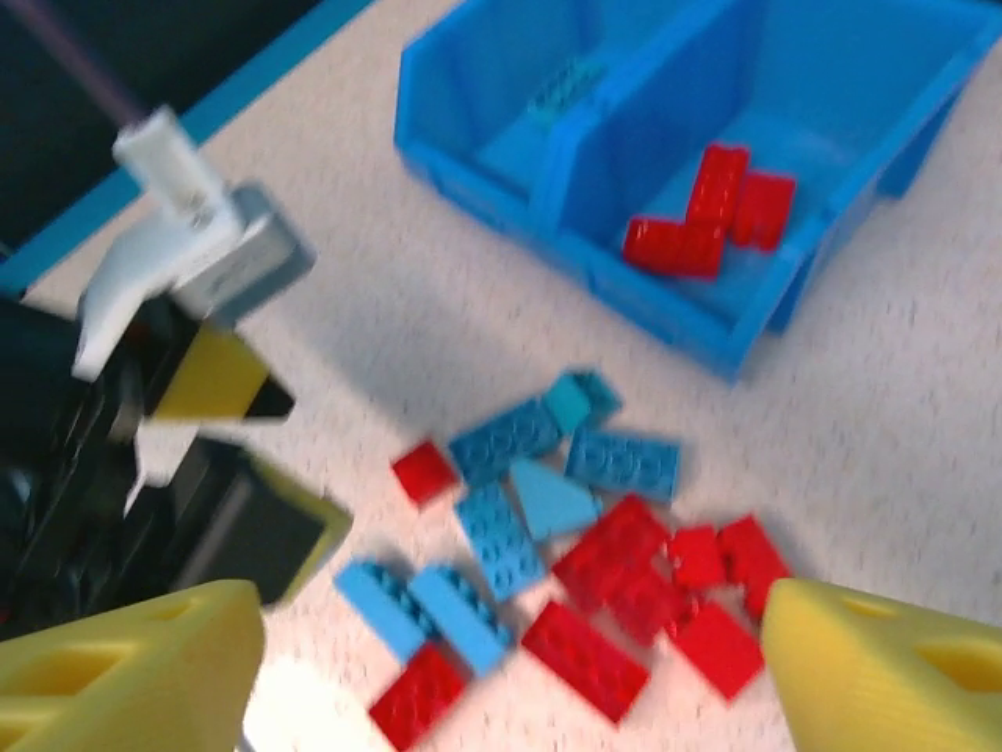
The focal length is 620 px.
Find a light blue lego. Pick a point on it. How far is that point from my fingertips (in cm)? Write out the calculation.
Where the fingertips would meet: pixel (512, 610), depth ≈ 9.3 cm
Light blue lego: pixel (464, 619), depth ≈ 32.6 cm
Ahead = object depth - fingertip depth = 32.6 - 9.3 = 23.3 cm
Right of the fingertips ≈ -2.2 cm
Down from the fingertips ≈ 9.2 cm
Total distance = sqrt(ahead^2 + right^2 + down^2) = sqrt(23.3^2 + (-2.2)^2 + 9.2^2) = 25.1 cm
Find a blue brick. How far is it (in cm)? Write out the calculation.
Pixel: (628, 462)
Opposite edges: (570, 451), (677, 475)
Size in the image = sqrt((677 - 570)^2 + (475 - 451)^2) = 110 px
Actual size ≈ 6.3 cm
Depth = focal length * actual size / size in the image = 620 * 6.3 / 110 = 35.5 cm
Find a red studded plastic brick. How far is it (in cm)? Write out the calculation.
Pixel: (597, 669)
Opposite edges: (536, 621), (633, 699)
Size in the image = sqrt((633 - 536)^2 + (699 - 621)^2) = 124 px
Actual size ≈ 6.1 cm
Depth = focal length * actual size / size in the image = 620 * 6.1 / 124 = 30.5 cm
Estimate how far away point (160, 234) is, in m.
0.196
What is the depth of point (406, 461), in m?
0.384
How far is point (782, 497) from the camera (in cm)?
35.1
